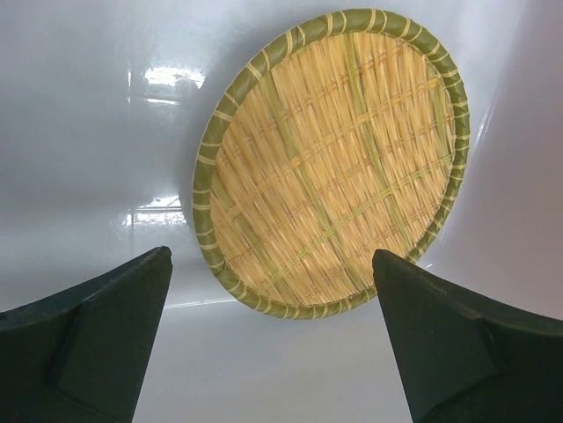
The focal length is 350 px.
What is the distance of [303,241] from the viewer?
0.691 feet

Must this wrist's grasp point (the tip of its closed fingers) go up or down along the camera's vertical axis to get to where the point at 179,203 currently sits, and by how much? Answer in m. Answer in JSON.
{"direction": "up", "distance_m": 0.024}

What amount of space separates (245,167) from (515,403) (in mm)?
137

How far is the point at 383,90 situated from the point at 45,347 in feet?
0.609

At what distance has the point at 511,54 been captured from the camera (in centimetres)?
22.8

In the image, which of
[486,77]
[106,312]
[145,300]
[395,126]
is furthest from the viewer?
[486,77]

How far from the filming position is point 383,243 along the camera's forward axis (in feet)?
0.772

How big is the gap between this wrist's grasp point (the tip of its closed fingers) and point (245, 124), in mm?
63

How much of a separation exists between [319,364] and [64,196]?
6.42 inches

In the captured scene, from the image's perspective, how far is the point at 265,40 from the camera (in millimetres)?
167

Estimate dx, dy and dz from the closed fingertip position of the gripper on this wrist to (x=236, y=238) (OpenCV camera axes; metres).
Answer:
(-0.019, -0.005, 0.035)

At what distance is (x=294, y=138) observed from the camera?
0.181 meters

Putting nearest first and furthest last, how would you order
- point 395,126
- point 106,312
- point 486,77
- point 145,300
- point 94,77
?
point 106,312, point 145,300, point 94,77, point 395,126, point 486,77

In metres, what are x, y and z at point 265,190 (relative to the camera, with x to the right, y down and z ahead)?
(-0.005, -0.013, 0.185)

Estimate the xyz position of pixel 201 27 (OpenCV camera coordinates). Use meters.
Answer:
(-0.033, -0.084, 0.154)

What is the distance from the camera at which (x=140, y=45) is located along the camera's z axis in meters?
0.148

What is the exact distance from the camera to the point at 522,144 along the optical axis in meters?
0.230

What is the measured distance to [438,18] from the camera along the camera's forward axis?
7.87 inches

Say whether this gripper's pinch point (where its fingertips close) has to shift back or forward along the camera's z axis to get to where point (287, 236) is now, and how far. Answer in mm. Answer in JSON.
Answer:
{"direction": "forward", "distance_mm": 54}

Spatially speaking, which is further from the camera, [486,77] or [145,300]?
[486,77]

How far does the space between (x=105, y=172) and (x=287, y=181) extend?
0.092 m

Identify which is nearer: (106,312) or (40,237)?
(106,312)

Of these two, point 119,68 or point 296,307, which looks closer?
point 119,68

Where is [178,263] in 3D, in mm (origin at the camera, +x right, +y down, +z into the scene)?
(-55, 28, 197)

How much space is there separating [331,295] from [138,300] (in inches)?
5.70

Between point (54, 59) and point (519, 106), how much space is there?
27.0 centimetres

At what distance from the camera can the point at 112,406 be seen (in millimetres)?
97
